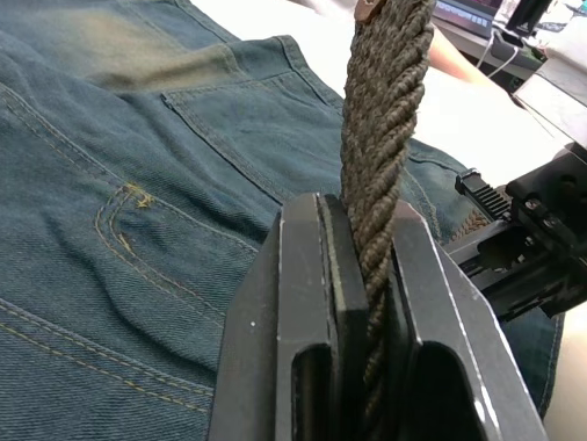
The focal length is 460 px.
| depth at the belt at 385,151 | 6.7 centimetres. |
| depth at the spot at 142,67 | 35.2 centimetres. |
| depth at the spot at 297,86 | 42.0 centimetres. |
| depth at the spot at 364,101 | 7.8 centimetres. |
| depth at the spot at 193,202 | 24.5 centimetres. |
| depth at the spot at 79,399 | 15.4 centimetres. |
